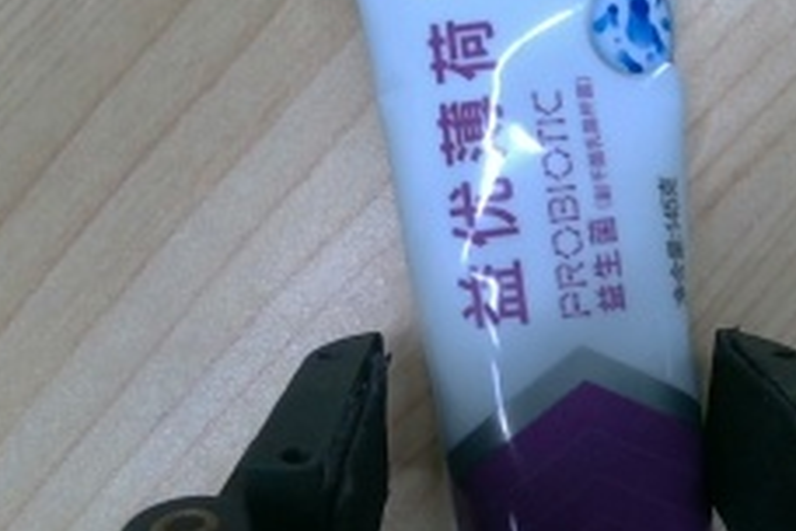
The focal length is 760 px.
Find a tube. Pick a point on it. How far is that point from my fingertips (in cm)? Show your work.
Where the fingertips would meet: pixel (532, 400), depth ~ 11.4 cm
Tube: pixel (549, 281), depth ~ 9.3 cm
Ahead = object depth - fingertip depth = 9.3 - 11.4 = -2.1 cm
Right of the fingertips ~ 0.0 cm
Down from the fingertips ~ -1.6 cm
Straight-line distance = sqrt(ahead**2 + right**2 + down**2) = sqrt((-2.1)**2 + 0.0**2 + (-1.6)**2) = 2.6 cm
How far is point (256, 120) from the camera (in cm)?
11.1
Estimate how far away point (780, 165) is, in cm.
10.6
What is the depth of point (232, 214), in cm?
11.3
